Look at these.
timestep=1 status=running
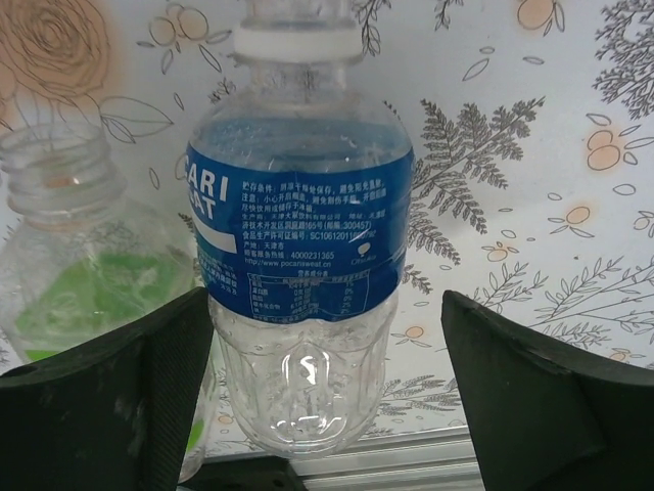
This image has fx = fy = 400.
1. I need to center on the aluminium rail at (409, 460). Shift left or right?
right
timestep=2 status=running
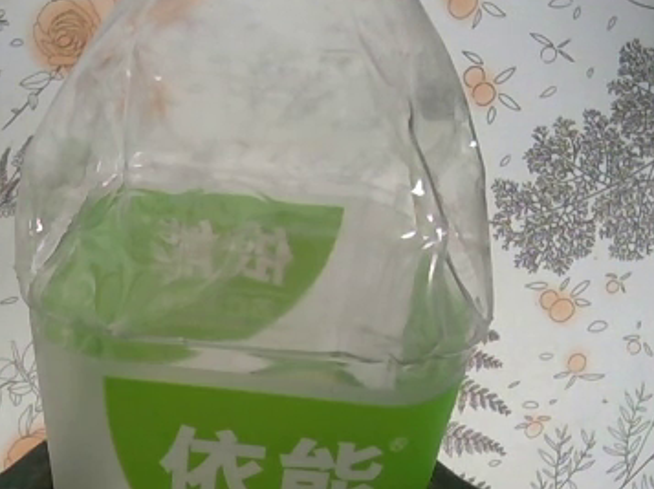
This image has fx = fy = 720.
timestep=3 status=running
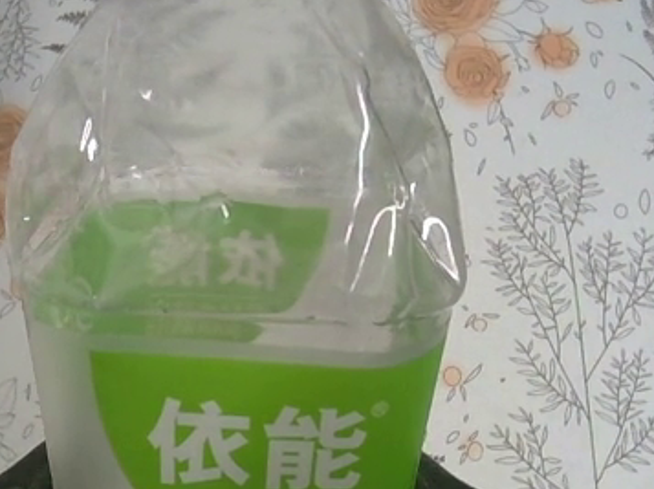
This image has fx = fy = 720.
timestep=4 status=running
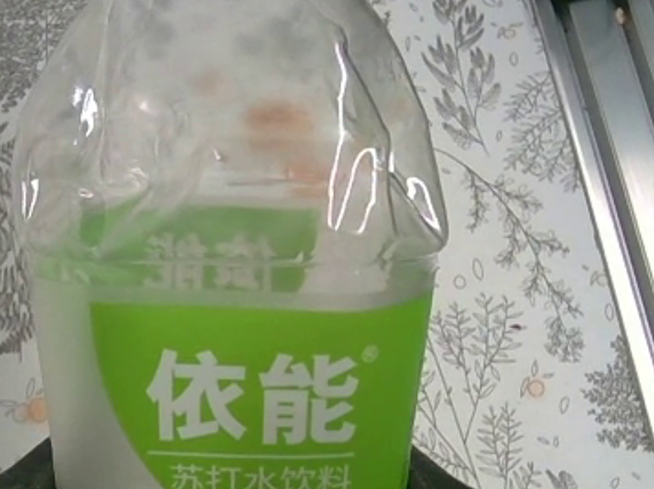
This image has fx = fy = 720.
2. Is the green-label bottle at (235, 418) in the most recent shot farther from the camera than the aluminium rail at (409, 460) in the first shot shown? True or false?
False
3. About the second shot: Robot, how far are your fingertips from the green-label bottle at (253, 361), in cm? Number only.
7
